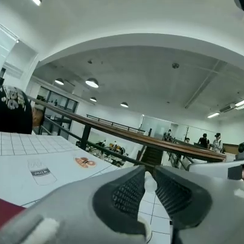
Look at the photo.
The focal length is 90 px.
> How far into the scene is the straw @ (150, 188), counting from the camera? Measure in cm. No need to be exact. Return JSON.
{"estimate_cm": 8}
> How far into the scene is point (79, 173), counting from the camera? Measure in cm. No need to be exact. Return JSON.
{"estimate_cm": 42}
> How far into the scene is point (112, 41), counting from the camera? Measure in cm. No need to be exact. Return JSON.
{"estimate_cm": 114}
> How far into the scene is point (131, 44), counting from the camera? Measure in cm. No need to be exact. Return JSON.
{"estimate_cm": 107}
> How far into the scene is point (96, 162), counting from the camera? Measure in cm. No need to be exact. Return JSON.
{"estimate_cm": 58}
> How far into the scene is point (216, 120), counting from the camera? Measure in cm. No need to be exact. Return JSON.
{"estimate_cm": 333}
